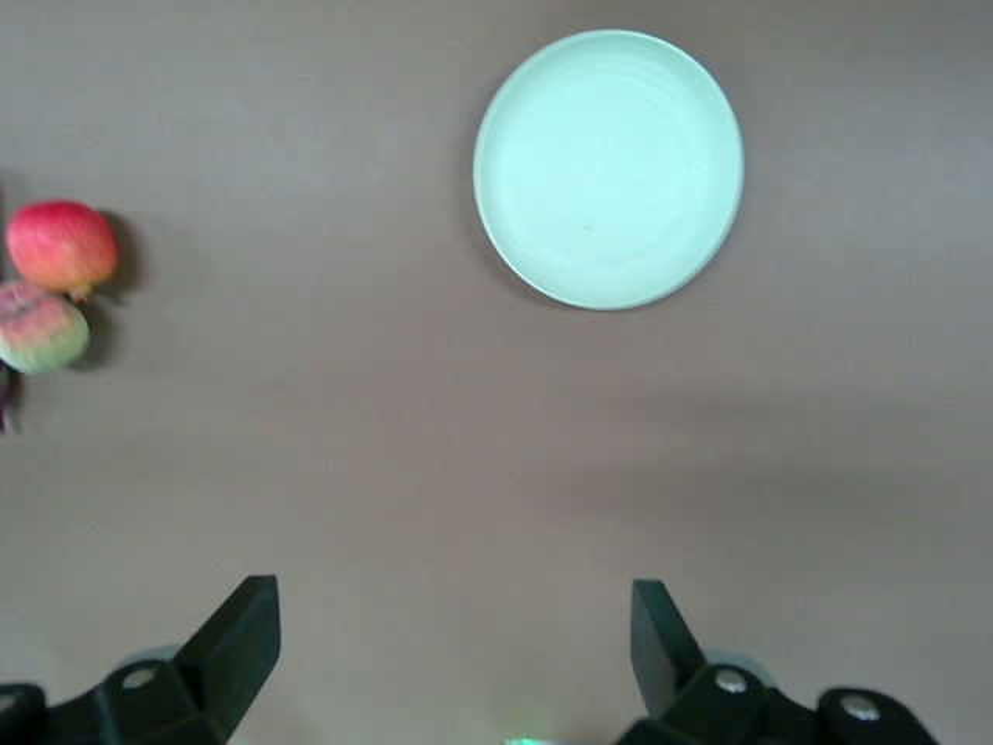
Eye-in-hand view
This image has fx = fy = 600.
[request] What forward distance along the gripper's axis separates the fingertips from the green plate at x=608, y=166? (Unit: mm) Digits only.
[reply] 385
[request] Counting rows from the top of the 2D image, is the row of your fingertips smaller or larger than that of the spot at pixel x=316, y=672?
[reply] smaller
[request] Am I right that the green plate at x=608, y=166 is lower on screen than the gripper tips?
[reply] no
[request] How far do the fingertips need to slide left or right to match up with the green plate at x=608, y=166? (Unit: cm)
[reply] 10.9 right
